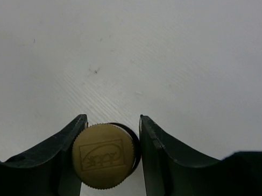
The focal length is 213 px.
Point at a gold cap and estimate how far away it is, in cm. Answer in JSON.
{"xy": [105, 157], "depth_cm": 8.4}
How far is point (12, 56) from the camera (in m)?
0.273
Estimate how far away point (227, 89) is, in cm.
24.7
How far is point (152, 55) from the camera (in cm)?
26.2
